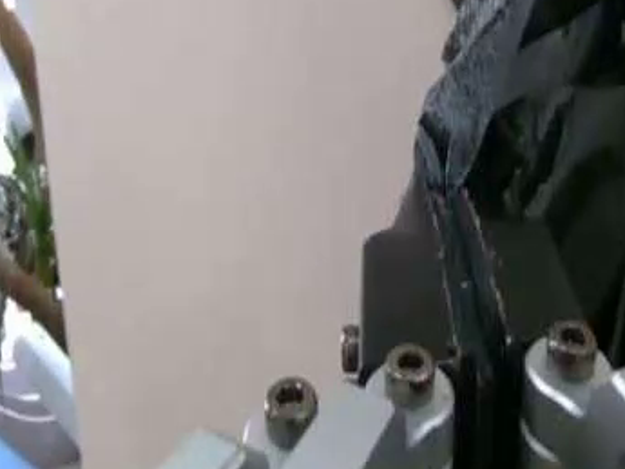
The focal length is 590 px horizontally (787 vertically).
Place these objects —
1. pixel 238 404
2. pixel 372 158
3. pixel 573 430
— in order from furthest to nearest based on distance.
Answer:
pixel 238 404 > pixel 372 158 > pixel 573 430

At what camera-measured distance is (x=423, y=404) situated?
9.0cm

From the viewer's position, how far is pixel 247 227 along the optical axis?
0.480 m

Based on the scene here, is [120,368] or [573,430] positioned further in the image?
[120,368]

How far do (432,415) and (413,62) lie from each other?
32.1 cm

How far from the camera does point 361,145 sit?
414mm

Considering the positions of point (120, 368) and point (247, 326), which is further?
point (120, 368)

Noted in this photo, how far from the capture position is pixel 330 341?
43.6cm

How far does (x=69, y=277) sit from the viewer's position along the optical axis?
2.015 feet

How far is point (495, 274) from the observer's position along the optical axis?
11.0cm

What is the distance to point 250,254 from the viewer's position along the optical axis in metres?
0.478

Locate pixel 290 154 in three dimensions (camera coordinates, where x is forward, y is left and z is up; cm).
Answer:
(45.1, 1.6, 4.6)

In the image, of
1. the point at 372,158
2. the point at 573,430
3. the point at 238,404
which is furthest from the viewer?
the point at 238,404

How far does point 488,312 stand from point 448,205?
3.1 centimetres

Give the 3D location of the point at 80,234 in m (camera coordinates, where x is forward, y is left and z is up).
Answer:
(0.602, 0.224, 0.001)

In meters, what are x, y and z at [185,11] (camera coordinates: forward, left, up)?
(0.508, 0.106, 0.142)

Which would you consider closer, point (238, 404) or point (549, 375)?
point (549, 375)

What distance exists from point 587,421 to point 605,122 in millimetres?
188

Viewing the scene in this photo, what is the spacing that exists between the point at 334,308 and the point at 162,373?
192 millimetres

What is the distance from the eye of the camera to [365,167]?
16.23 inches

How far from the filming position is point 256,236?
47.5cm

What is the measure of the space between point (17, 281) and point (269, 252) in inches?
30.46

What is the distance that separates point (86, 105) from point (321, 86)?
272mm
